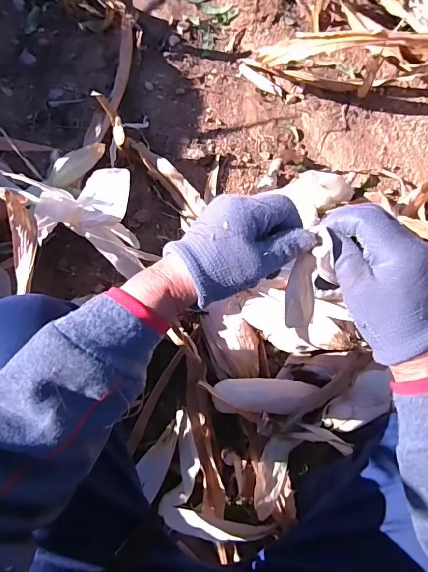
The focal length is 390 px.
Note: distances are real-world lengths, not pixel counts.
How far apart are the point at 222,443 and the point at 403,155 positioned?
75.9 cm

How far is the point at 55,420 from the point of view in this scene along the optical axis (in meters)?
0.24

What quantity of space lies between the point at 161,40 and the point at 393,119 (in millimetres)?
621

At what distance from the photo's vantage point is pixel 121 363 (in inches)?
10.50

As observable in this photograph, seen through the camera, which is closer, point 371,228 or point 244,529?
point 371,228

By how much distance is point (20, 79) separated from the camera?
0.94m

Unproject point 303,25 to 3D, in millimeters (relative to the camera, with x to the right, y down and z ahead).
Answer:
(237, -688, 1009)

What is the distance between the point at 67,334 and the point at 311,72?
0.98 meters

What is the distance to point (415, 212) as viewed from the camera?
0.79 m

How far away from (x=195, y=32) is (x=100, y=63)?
0.868 feet

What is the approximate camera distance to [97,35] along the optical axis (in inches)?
39.42

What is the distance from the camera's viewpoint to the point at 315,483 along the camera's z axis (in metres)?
0.64

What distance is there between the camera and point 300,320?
0.37m

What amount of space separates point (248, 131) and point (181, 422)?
674mm

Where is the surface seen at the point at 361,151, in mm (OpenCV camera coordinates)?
(350, -320, 910)

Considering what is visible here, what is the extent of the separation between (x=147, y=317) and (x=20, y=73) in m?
0.97

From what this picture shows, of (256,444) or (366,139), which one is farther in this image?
(366,139)

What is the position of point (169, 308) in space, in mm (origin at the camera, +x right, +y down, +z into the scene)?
(-33, 16, 284)

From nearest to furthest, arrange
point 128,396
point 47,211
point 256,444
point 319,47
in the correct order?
point 128,396 → point 47,211 → point 256,444 → point 319,47

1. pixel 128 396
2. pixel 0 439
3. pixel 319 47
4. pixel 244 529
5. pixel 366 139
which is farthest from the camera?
pixel 366 139

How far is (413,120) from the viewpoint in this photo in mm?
925

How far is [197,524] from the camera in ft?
2.04

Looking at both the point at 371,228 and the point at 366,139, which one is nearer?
the point at 371,228
